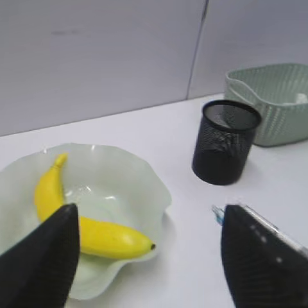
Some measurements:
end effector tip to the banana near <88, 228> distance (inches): 9.0
